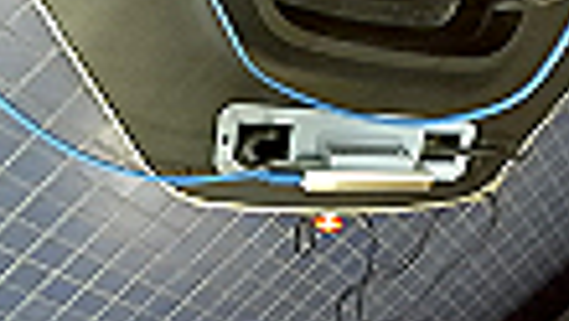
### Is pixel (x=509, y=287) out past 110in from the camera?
nope

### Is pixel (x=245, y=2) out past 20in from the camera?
nope

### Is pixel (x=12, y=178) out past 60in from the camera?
nope

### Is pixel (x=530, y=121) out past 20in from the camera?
nope

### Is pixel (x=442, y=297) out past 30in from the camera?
yep

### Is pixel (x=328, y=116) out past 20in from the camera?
nope

